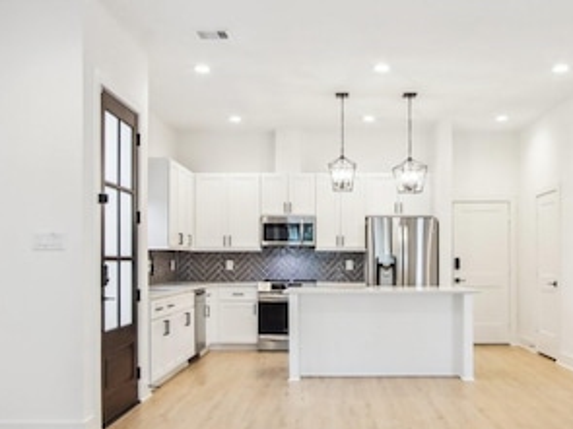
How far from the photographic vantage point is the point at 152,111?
28.4 feet

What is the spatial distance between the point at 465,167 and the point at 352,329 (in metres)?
3.69

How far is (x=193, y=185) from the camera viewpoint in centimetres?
928

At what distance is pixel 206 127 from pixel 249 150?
670 mm

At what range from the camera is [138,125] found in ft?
19.6

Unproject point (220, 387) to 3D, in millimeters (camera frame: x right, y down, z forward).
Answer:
(-587, 1624, 6438)

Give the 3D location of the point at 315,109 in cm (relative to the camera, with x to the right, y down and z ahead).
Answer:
(39, -131, 824)

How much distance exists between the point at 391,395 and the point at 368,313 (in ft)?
3.51

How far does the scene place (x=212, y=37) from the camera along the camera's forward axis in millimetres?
5680

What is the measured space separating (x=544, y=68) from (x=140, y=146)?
3845mm

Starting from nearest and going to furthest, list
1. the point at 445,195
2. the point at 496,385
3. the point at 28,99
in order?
the point at 28,99
the point at 496,385
the point at 445,195

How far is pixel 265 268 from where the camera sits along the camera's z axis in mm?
9382

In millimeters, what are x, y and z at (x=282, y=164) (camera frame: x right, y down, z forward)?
(-21, -705, 9302)

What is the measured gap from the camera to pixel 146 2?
16.3 feet

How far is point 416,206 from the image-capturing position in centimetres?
893

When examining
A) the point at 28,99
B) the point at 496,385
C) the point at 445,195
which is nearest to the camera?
the point at 28,99

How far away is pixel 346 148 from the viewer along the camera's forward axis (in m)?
9.38

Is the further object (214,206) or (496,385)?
(214,206)

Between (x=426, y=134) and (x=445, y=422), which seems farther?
(x=426, y=134)

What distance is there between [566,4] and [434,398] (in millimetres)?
3391

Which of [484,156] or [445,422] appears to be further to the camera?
[484,156]

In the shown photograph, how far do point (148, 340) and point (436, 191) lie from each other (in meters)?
4.39

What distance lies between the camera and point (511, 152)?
924cm
